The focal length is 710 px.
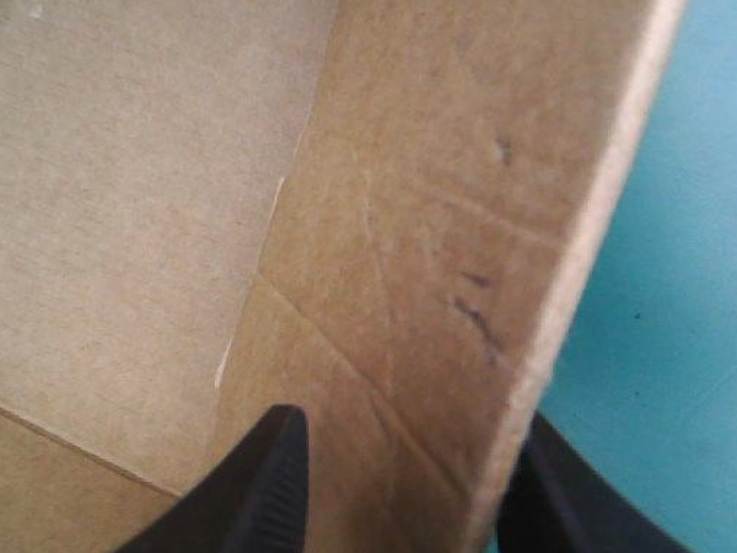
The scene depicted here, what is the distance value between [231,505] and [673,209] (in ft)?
0.462

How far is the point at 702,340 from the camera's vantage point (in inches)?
7.19

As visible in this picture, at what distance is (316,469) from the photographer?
13.5 cm

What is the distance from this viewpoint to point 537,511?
9.4 cm

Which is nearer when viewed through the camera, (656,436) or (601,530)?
(601,530)

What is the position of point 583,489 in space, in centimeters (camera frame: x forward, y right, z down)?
(9.1, 2.7, 2.7)

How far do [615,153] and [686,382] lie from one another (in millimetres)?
124

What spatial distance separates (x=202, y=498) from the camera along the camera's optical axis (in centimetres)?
8.9

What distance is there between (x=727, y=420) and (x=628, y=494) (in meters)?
0.033

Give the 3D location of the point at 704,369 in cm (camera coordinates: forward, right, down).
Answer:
(18.3, 8.7, 2.4)

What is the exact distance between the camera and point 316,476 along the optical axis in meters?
0.135

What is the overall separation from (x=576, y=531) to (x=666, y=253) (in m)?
0.120

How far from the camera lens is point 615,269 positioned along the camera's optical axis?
188mm

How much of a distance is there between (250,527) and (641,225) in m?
0.139

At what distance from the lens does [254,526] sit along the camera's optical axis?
85mm

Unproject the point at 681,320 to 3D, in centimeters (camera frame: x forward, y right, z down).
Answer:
(18.4, 8.1, 1.1)

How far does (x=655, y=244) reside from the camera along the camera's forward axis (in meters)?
0.184

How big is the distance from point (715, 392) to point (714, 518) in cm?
3.4

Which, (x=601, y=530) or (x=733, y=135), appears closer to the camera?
(x=601, y=530)

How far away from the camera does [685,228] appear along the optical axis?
0.594 ft
